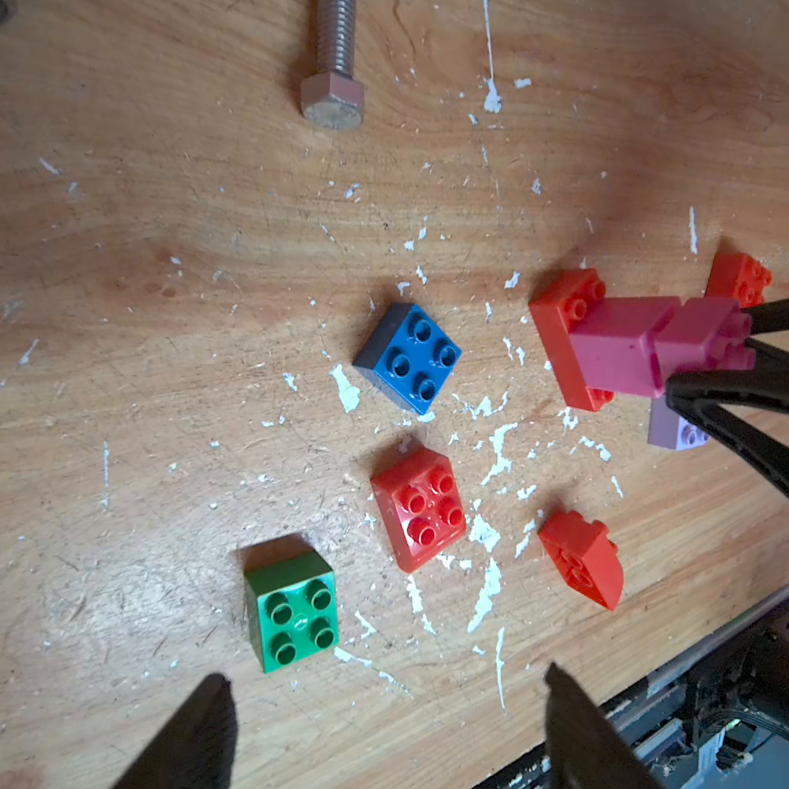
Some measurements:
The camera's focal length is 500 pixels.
- the green brick at (x=291, y=599) real width: 3.4 centimeters
